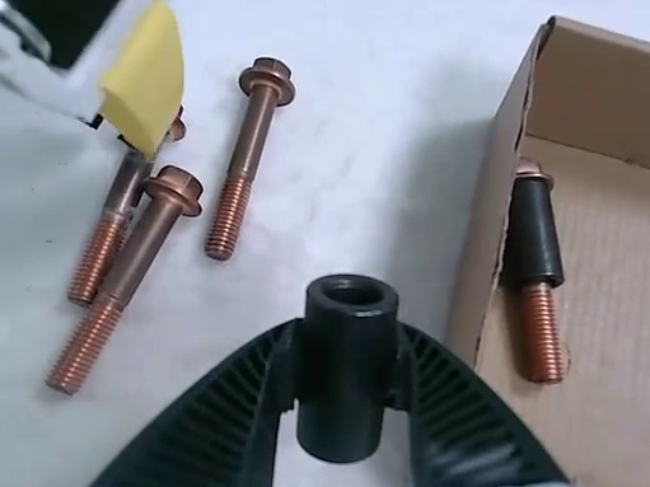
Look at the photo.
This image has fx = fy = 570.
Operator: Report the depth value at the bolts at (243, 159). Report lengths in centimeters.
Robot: The camera is 20.4 cm from the bolts at (243, 159).
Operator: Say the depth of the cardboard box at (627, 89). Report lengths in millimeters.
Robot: I'd estimate 188 mm.
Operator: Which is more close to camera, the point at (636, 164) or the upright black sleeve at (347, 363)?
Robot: The upright black sleeve at (347, 363) is nearer the lens.
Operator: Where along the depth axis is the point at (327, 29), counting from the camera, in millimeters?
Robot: Its depth is about 250 mm.
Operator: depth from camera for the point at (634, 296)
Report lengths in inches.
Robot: Roughly 7.9 in.
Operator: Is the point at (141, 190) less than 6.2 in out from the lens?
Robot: Nope
